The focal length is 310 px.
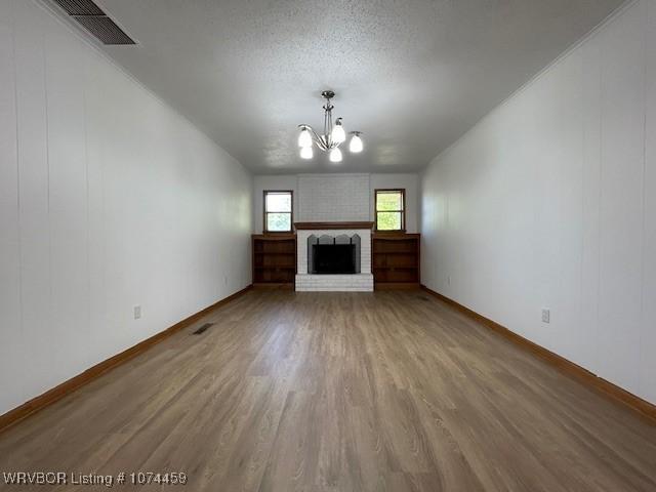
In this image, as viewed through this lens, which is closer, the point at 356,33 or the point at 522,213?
the point at 356,33

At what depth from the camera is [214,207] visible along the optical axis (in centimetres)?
505

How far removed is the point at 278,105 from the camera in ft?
11.5

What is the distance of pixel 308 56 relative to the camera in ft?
8.40

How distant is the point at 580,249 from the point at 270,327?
3.19 metres

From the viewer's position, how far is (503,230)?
3.52 m

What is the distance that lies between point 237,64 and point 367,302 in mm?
4153

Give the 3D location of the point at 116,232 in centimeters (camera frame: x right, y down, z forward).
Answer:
(-182, -12, 271)

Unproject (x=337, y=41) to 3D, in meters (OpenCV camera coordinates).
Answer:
(0.07, -1.54, 2.37)

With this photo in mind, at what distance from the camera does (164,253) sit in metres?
3.48

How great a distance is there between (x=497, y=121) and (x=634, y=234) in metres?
2.19

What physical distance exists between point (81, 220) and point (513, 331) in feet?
13.2

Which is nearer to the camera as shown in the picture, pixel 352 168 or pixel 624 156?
pixel 624 156

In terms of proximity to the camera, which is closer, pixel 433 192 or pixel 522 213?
pixel 522 213

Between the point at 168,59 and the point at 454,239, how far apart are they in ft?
14.6

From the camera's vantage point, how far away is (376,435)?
1649 mm

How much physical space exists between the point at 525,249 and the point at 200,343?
11.1 ft

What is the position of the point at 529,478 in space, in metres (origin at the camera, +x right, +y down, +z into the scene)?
(0.86, 0.99, 1.34)

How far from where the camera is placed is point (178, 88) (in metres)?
3.16

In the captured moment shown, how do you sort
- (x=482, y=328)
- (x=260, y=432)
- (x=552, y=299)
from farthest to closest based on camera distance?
1. (x=482, y=328)
2. (x=552, y=299)
3. (x=260, y=432)

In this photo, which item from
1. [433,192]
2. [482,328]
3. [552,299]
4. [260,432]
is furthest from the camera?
[433,192]

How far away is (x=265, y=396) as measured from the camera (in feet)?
6.85

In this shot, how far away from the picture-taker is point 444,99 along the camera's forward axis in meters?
3.42
